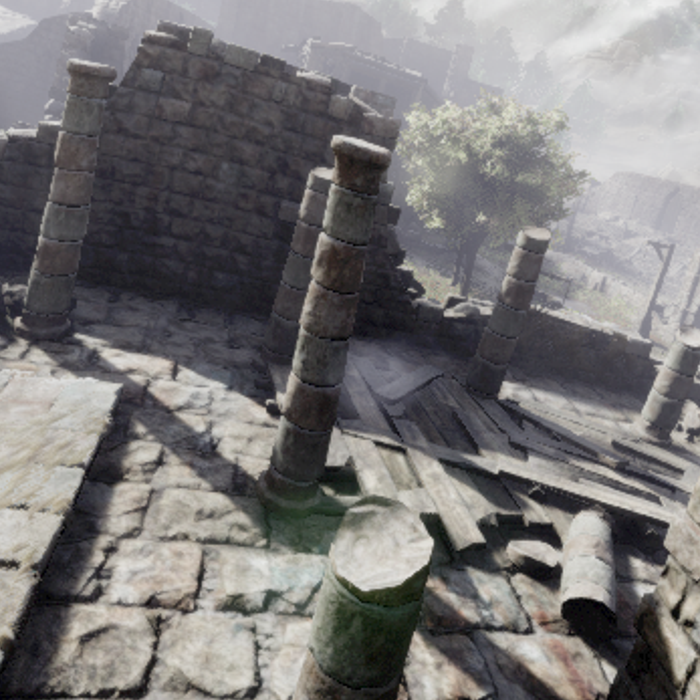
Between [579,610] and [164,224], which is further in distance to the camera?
[164,224]

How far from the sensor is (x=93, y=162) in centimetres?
922

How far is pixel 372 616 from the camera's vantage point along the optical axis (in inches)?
138

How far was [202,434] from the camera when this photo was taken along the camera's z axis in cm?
842

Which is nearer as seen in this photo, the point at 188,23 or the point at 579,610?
the point at 579,610

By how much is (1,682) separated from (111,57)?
83.8 feet

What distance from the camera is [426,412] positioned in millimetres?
10241

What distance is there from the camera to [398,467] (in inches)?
334

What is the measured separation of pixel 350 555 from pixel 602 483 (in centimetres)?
675

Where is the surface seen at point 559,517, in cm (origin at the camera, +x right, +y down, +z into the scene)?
(265, 205, 823)

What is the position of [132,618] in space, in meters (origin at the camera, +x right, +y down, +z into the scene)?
(-1.68, 2.06, 5.65)

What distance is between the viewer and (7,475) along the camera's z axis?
6.34 meters

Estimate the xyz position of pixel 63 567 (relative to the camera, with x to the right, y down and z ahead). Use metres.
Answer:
(-2.35, 1.76, 5.96)

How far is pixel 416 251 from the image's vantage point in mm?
34320

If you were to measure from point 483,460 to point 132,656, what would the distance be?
5.04 metres

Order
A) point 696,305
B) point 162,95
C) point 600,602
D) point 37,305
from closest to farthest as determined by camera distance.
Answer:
point 600,602, point 37,305, point 162,95, point 696,305

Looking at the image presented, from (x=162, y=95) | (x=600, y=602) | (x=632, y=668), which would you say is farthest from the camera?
(x=162, y=95)

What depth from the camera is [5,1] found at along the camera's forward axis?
49234 mm

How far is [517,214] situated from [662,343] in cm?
1406

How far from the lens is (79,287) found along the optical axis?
39.4ft

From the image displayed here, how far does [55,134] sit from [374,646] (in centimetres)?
1062

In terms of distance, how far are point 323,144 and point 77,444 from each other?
723 centimetres

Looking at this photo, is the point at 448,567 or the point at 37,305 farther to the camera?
the point at 37,305
